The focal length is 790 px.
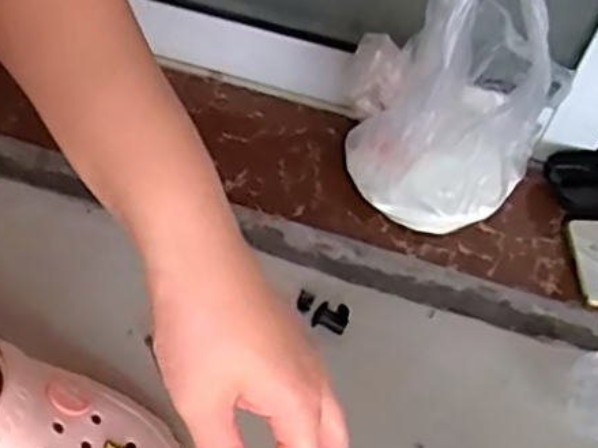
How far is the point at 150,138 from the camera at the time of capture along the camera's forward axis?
0.325 meters

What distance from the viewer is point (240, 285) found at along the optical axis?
12.72 inches

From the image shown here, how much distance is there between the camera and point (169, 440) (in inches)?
20.38

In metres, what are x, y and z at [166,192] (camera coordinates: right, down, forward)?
(-0.054, -0.013, 0.319)

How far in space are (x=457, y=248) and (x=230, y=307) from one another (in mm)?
335

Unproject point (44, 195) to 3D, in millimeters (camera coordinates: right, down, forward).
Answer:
(-208, -24, 635)

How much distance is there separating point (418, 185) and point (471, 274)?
0.079 meters

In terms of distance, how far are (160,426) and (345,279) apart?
0.608 feet

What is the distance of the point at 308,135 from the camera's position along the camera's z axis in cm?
67.0

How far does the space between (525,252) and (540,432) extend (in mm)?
138

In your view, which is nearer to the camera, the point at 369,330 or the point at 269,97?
the point at 369,330

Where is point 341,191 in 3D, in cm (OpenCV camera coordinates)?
(3.3, -2.7, 63.9)

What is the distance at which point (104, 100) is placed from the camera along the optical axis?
0.329 metres

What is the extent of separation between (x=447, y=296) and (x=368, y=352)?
7.9 cm

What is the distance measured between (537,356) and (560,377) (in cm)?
2.2

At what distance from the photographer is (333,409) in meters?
0.377

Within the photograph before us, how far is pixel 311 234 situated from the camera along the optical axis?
61.6 cm

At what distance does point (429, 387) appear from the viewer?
578 millimetres

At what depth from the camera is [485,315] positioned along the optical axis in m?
0.617
